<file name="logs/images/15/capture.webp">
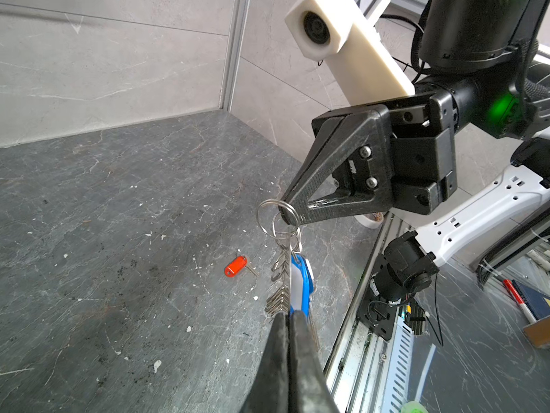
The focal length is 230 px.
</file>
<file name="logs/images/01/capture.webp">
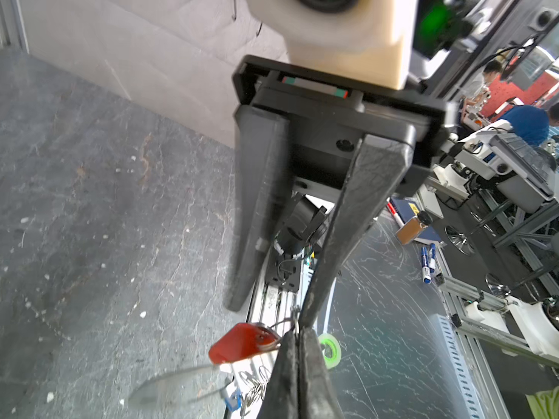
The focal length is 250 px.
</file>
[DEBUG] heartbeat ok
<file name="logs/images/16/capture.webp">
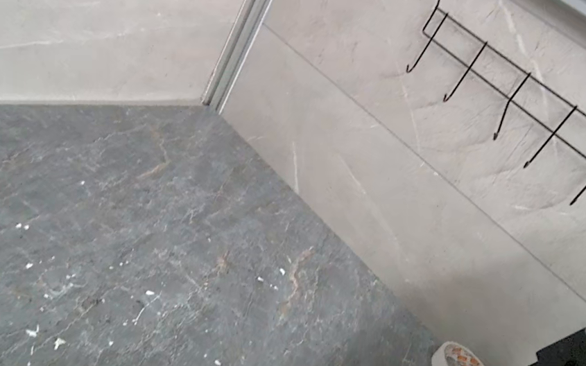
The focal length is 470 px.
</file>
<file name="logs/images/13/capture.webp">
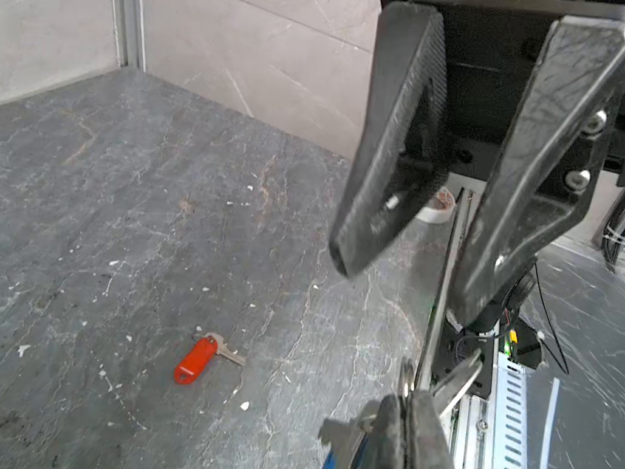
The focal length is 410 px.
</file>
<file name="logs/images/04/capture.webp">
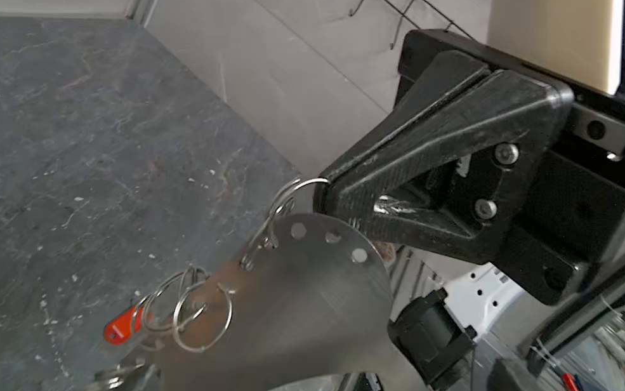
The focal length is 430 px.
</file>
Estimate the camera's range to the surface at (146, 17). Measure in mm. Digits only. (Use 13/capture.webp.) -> 881
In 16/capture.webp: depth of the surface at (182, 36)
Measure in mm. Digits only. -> 840
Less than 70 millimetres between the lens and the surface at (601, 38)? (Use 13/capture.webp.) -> No.
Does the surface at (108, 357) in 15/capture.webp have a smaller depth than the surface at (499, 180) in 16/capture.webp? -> Yes.
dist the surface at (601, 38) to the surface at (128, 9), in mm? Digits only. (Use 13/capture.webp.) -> 951
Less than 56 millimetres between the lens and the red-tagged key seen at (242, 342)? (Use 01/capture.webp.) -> No.
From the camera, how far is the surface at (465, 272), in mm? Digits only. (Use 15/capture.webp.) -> 641
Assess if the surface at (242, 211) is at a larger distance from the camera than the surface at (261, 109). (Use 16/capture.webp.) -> No.
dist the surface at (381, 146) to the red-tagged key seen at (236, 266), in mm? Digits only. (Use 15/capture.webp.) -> 365
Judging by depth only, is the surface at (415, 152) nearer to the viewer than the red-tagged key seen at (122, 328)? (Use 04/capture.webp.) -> Yes.
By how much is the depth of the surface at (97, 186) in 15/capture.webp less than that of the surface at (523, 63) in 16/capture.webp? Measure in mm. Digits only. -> 197
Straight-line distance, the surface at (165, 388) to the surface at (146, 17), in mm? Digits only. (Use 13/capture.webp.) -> 727
